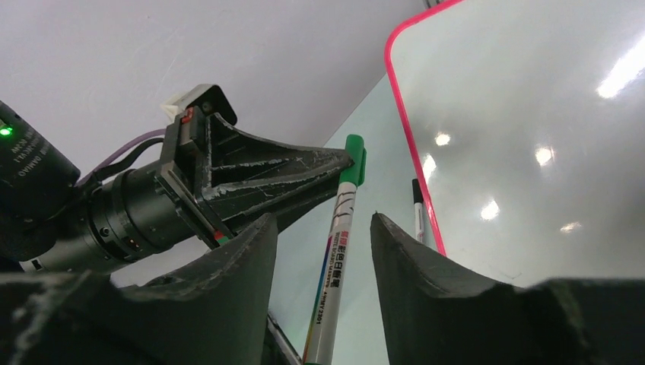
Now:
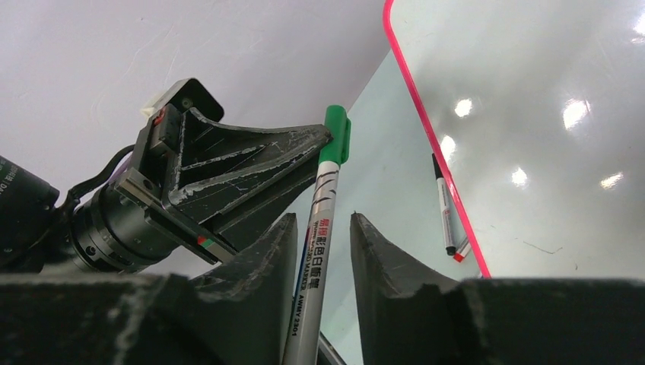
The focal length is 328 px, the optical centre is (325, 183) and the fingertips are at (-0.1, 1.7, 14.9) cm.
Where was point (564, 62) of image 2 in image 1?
[535, 112]
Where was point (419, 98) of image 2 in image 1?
[409, 128]
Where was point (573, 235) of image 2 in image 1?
[533, 263]
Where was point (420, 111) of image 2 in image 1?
[409, 139]
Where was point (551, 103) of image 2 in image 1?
[522, 144]
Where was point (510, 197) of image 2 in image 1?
[482, 225]
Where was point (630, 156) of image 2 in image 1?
[584, 199]
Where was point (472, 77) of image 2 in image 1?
[457, 115]
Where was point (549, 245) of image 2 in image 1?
[511, 271]
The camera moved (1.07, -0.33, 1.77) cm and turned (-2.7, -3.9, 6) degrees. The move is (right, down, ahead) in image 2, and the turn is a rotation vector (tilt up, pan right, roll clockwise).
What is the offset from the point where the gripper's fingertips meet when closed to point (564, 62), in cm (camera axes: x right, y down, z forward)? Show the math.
Same point in image 1: (535, 112)
Lens distortion: small
Corrected for the turn = (535, 112) rotated by (2.7, 3.9, -6) degrees = (561, 68)
Shift in y = 68 - 62 = 6 px, too small to triangulate
Depth by eye ~ 19.4 cm
Right of the camera ~ 14.4 cm
Down from the camera ~ -7.3 cm
From the fingertips = (right, down, depth) - fingertips = (14.4, -7.3, 19.4) - (-0.1, 1.7, 14.9) = (14.5, -9.0, 4.5) cm
Between the fingers? no
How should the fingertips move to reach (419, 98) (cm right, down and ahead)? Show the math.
Same point in image 1: (409, 128)
Lens distortion: small
Corrected for the turn = (409, 128) rotated by (2.7, 3.9, -6) degrees = (427, 101)
Shift in x = 427 - 419 = 8 px, too small to triangulate
Depth by eye ~ 24.6 cm
Right of the camera = (x - centre x) * depth / focal length = (419 - 325) * 24.6 / 328 = 7.1 cm
Down from the camera = (y - centre y) * depth / focal length = (98 - 183) * 24.6 / 328 = -6.4 cm
From the fingertips = (right, down, depth) - fingertips = (7.1, -6.4, 24.6) - (-0.1, 1.7, 14.9) = (7.2, -8.1, 9.7) cm
Between the fingers? no
